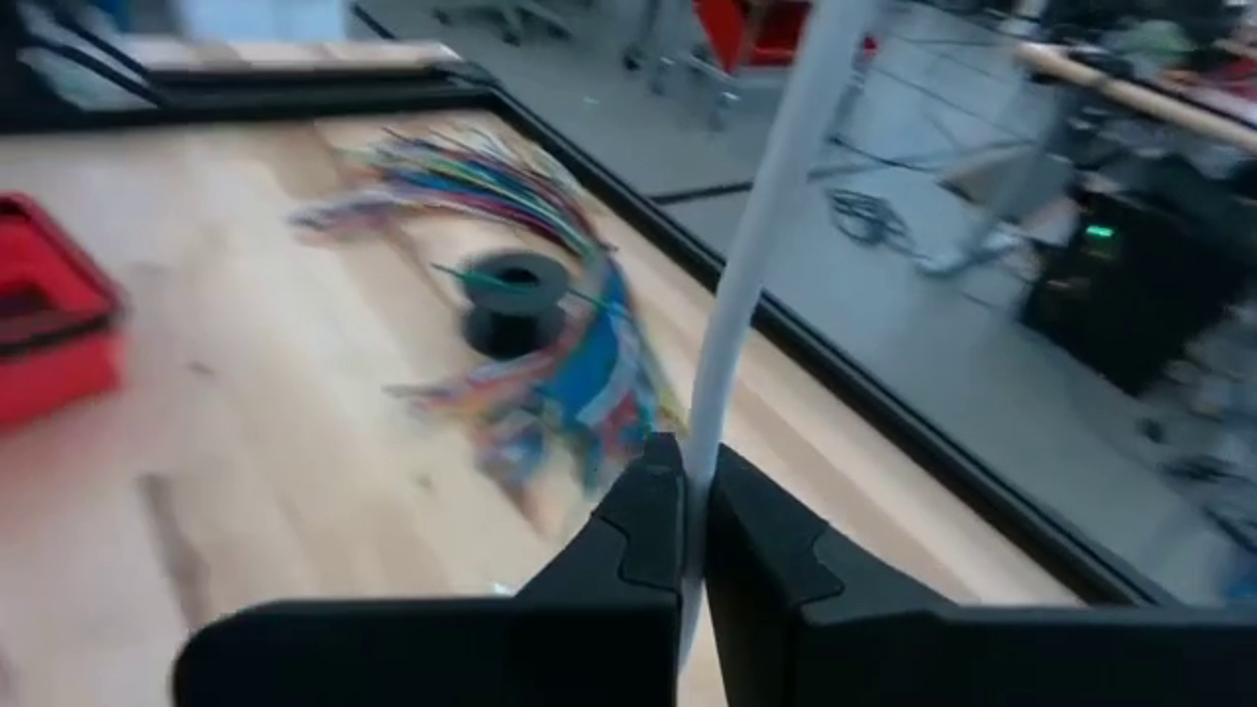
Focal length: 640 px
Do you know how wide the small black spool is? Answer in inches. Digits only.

1.9

